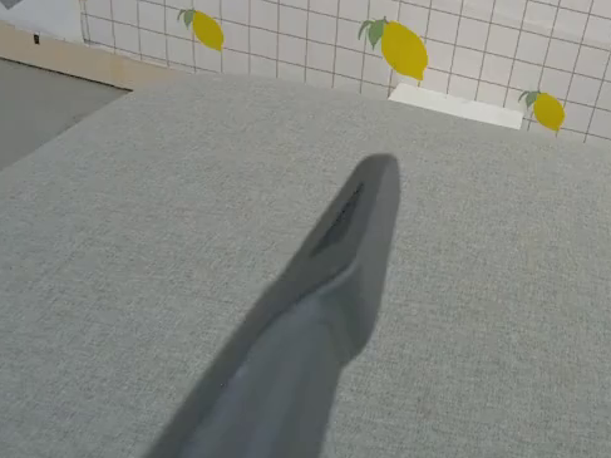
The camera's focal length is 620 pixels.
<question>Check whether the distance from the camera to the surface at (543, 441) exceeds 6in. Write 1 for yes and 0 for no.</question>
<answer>1</answer>
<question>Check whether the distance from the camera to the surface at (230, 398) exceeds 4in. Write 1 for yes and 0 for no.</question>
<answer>0</answer>
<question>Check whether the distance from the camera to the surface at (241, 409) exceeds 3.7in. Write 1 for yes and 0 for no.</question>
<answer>0</answer>
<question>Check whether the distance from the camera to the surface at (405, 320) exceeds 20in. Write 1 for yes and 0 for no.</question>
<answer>0</answer>
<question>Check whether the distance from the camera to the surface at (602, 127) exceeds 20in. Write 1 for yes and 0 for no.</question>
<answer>1</answer>
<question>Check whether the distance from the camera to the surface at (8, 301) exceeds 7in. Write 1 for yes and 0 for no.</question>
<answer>1</answer>
